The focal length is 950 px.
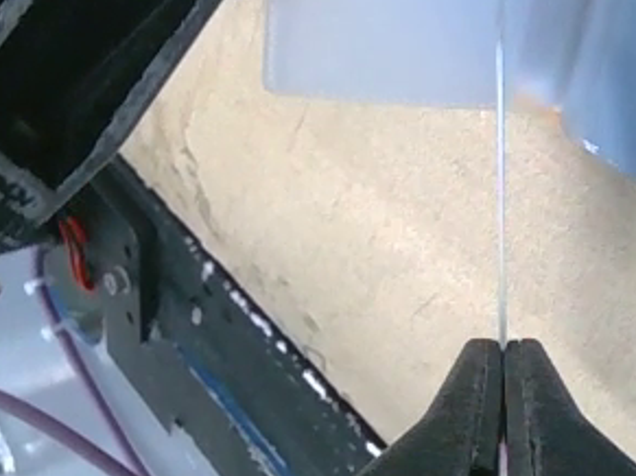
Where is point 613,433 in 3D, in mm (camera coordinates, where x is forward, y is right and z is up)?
(229, 74, -49)

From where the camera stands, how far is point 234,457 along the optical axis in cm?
42.9

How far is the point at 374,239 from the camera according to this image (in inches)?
11.52

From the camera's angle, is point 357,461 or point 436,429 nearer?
point 436,429

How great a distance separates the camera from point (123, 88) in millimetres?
156

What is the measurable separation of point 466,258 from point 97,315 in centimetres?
30.1

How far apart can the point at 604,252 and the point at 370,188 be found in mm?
91

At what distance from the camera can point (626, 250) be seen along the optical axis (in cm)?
20.7

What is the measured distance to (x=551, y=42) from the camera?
192mm

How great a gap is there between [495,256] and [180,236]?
194mm

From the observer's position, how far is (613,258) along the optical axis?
8.31 inches

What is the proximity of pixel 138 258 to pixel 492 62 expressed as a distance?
10.63 inches

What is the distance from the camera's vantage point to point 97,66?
156 millimetres

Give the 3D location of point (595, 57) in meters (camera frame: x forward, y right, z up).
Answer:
(0.184, 0.055, 0.036)

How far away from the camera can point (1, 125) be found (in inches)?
5.94

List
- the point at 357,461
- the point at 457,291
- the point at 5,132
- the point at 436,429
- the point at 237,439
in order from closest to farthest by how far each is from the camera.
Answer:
the point at 436,429
the point at 5,132
the point at 457,291
the point at 357,461
the point at 237,439

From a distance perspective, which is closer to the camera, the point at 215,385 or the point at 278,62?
the point at 278,62
